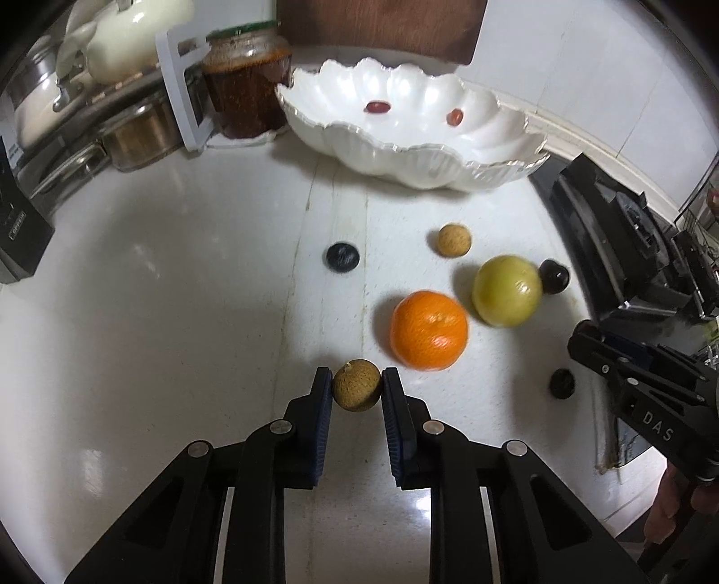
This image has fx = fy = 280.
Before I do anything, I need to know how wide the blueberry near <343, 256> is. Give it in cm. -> 2.2 cm.
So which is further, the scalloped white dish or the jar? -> The jar.
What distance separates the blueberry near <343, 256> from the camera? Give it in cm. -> 17.9 cm.
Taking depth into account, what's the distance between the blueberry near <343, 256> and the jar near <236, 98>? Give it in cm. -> 22.5 cm.
